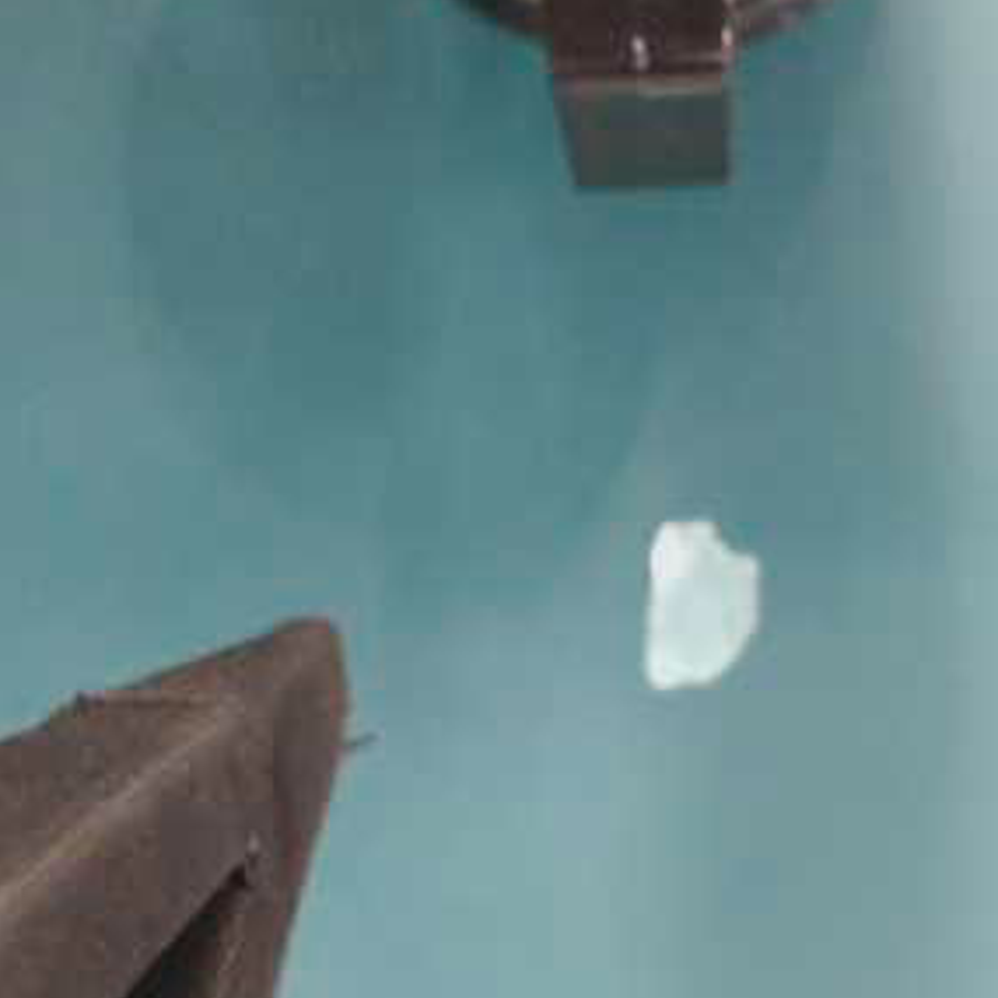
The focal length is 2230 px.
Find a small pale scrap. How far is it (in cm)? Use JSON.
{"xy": [702, 614], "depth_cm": 24.2}
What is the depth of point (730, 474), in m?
0.244
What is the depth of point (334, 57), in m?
0.249
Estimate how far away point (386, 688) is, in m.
0.241
